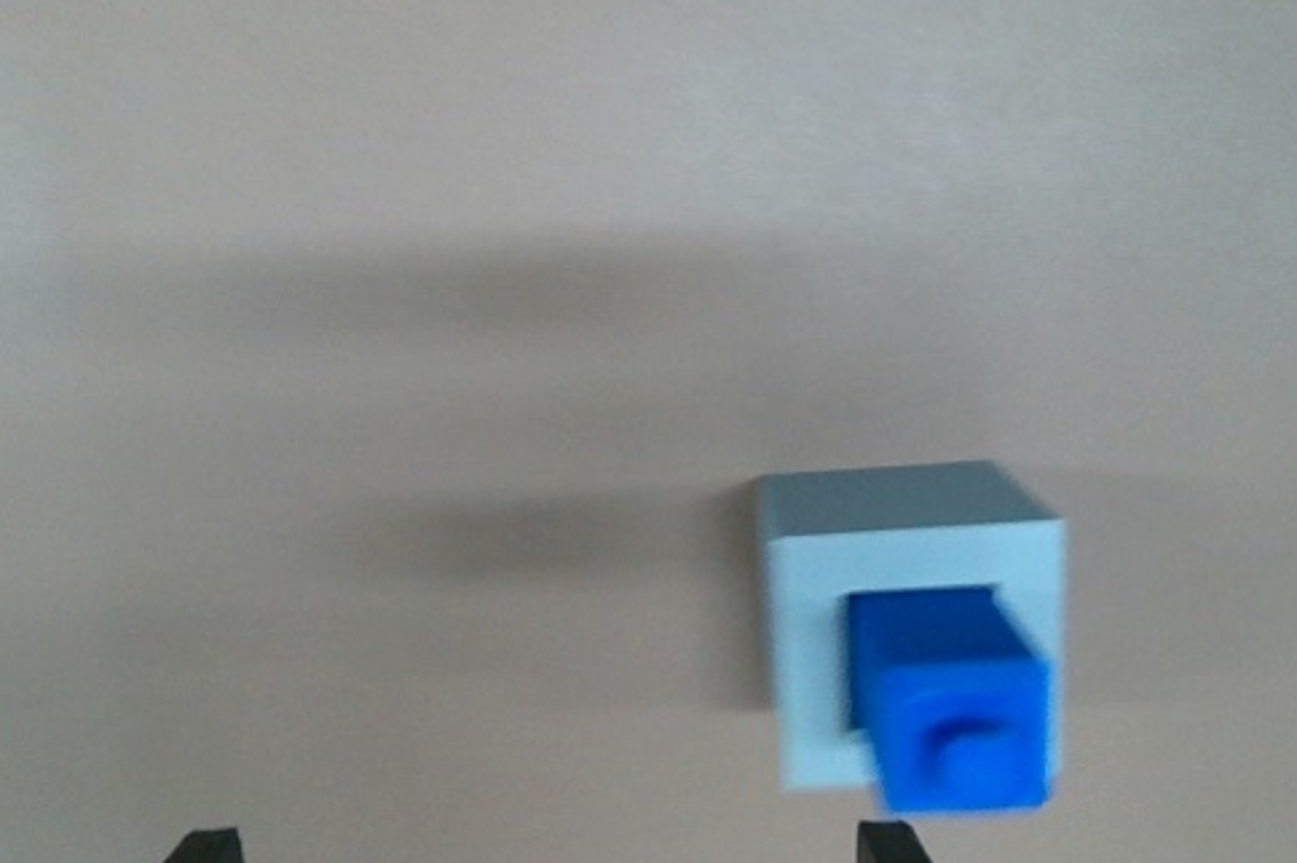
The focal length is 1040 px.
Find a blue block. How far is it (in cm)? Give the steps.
Pixel: (949, 687)
Edge pixels: (944, 591), (957, 810)
Apparent span = √((957 − 944)² + (810 − 591)²) = 219 px
Real span ≈ 6.9 cm
Depth = focal length × real span ÷ apparent span = 1040 × 6.9 ÷ 219 = 32.8 cm
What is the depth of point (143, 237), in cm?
40.2
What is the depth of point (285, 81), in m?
0.385
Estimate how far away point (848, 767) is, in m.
0.355
